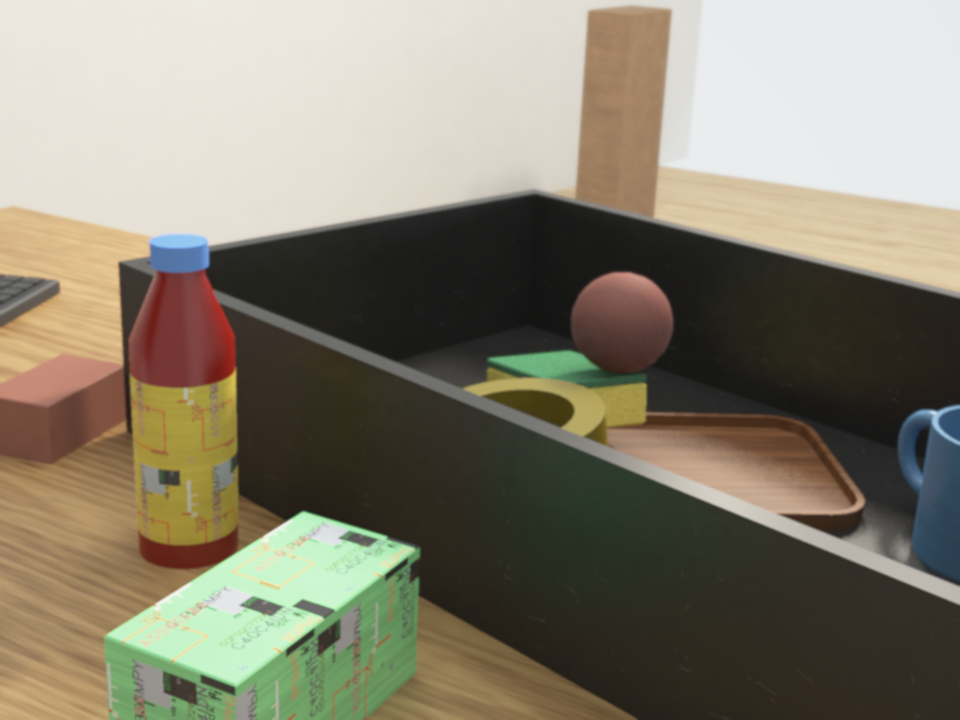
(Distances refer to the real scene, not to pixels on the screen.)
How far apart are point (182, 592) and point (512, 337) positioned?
0.59m

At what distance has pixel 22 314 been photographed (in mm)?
1132

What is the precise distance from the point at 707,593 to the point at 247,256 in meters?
0.47

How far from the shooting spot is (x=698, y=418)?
0.94 meters

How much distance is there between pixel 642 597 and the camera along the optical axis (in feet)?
1.95

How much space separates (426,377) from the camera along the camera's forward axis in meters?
0.68

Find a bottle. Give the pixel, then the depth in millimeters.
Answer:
(184, 413), 698 millimeters

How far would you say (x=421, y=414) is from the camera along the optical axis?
67.8 centimetres

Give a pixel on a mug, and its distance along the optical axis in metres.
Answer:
(936, 488), 0.751 metres

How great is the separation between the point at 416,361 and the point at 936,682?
61.4 centimetres

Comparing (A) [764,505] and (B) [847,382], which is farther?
(B) [847,382]

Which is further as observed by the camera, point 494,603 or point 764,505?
point 764,505

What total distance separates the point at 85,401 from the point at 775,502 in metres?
0.45

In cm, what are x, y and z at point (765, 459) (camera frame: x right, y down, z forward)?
(19.2, 6.7, 89.1)

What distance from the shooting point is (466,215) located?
1.07 meters

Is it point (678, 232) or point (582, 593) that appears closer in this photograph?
point (582, 593)

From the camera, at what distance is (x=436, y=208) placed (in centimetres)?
105.0

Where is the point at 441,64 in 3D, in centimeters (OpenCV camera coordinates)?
(-12.8, -98.2, 440.9)

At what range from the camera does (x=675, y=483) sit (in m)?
0.57
